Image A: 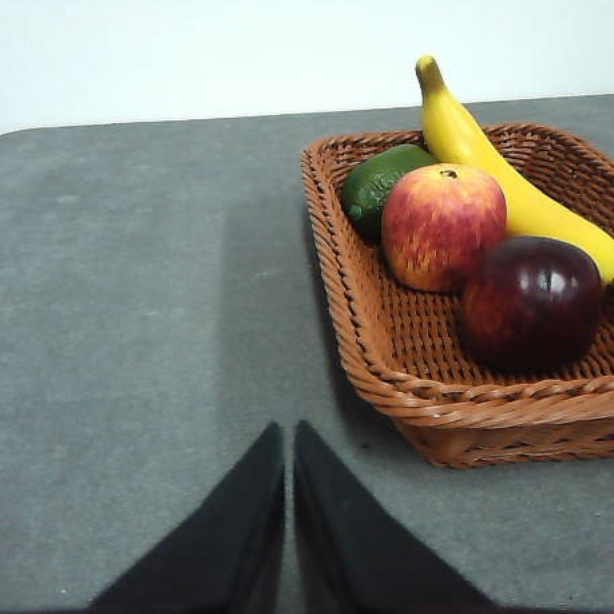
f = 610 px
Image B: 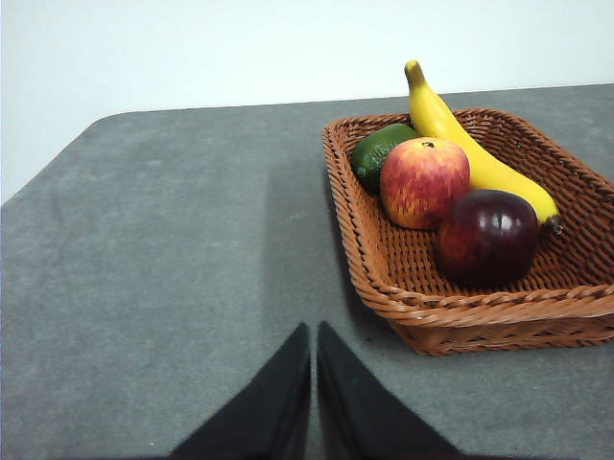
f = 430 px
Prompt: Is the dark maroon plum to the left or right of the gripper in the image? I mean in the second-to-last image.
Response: right

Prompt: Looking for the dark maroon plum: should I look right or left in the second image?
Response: right

